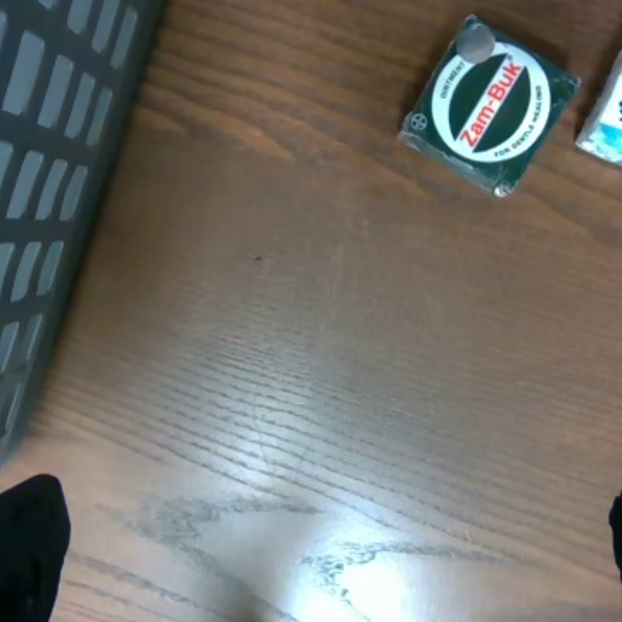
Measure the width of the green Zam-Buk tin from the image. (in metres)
about 0.060 m
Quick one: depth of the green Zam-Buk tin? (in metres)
about 0.264 m
